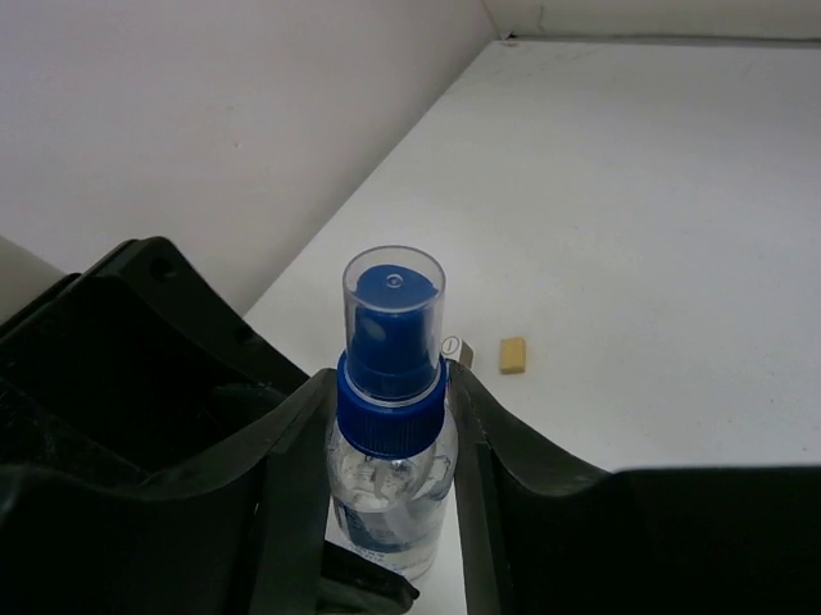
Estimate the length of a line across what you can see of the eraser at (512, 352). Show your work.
Real span ≈ 3.4 cm
Edges: (512, 338), (512, 373)
Apparent span = 373 - 338 = 35 px
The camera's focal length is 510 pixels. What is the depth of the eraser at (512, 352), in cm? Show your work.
Distance from the camera = focal length × real span / apparent span = 510 × 3.4 / 35 = 49.5 cm
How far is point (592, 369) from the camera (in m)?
0.44
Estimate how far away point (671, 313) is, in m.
0.43
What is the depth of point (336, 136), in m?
0.81
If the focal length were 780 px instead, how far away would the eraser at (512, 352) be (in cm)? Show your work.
Distance from the camera = focal length × real span / apparent span = 780 × 3.4 / 35 = 75.8 cm
